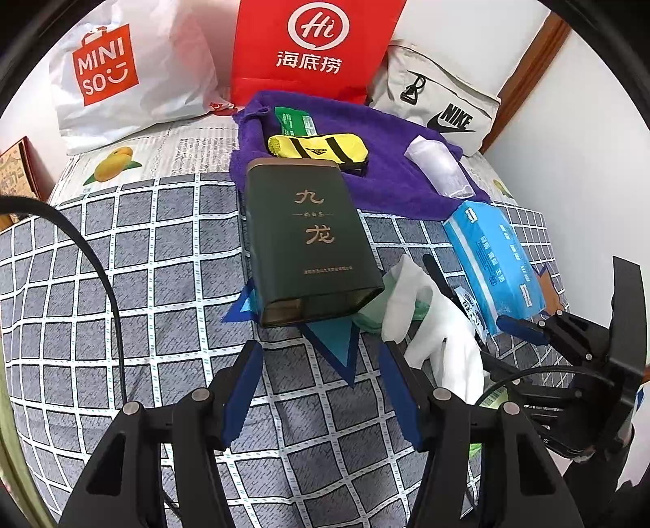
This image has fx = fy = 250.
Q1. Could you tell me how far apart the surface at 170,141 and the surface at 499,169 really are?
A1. ~34 inches

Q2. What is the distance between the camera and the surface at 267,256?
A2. Roughly 6 inches from the viewpoint.

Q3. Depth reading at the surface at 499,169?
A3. The depth is 23 inches.

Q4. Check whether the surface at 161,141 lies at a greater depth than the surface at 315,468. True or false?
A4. true

